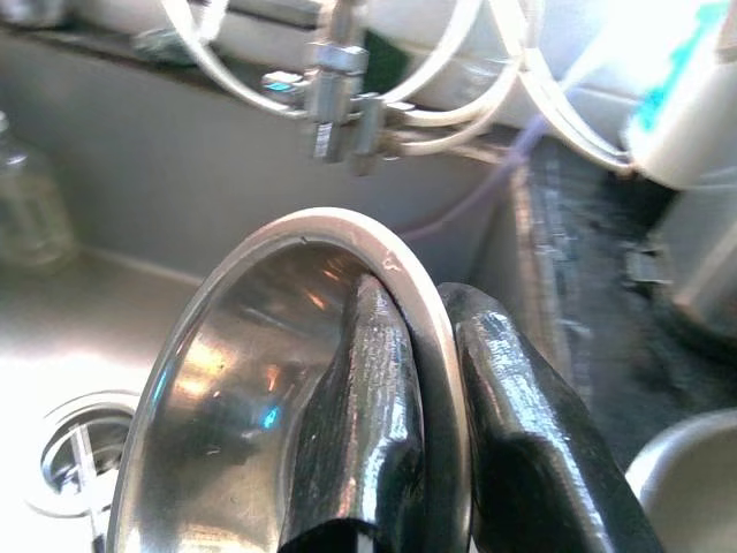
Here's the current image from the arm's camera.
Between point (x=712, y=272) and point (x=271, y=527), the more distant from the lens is point (x=712, y=272).
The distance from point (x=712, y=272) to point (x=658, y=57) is 21 centimetres.
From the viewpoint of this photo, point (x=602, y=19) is 33 centimetres away.
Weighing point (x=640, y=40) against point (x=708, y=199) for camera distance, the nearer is point (x=708, y=199).
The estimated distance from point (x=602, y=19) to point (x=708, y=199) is 18 centimetres.
